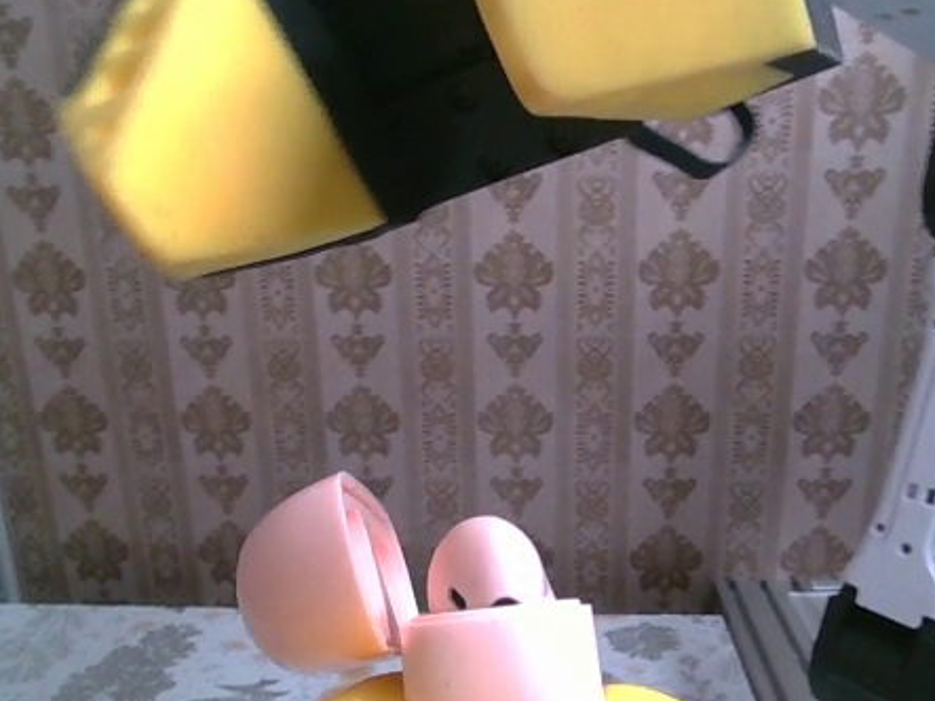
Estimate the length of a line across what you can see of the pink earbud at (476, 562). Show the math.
Actual span: about 1.2 cm
Edge pixels: (429, 568), (538, 555)
Span in the image = sqrt((538 - 429)^2 + (568 - 555)^2) = 110 px
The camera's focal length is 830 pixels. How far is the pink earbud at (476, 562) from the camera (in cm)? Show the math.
Depth = focal length * actual span / span in the image = 830 * 1.2 / 110 = 9.1 cm
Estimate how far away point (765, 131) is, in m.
0.66
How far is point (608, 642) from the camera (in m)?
0.68
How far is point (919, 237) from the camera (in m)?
0.68
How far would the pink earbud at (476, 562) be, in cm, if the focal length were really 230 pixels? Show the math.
Depth = focal length * actual span / span in the image = 230 * 1.2 / 110 = 2.5 cm
